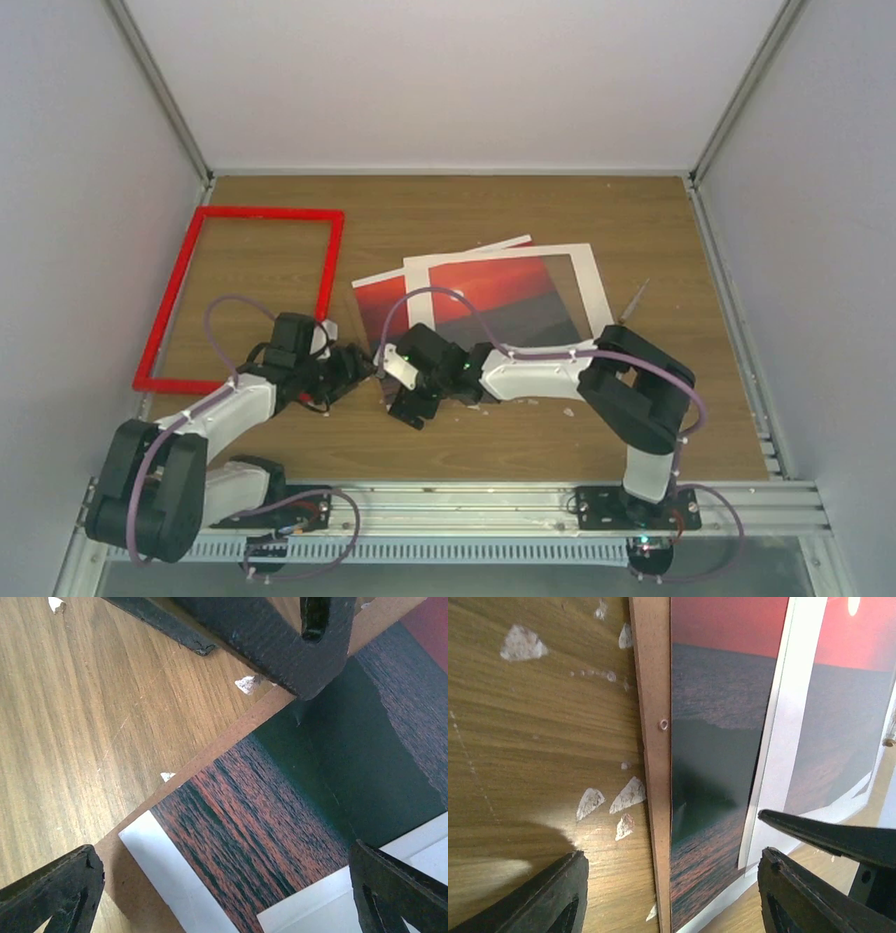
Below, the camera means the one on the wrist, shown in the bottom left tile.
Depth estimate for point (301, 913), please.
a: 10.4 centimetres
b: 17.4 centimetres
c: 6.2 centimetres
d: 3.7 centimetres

a

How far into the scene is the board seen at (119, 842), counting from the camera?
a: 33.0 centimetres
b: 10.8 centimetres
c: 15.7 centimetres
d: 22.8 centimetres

b

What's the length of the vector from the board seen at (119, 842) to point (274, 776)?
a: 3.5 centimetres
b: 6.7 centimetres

b

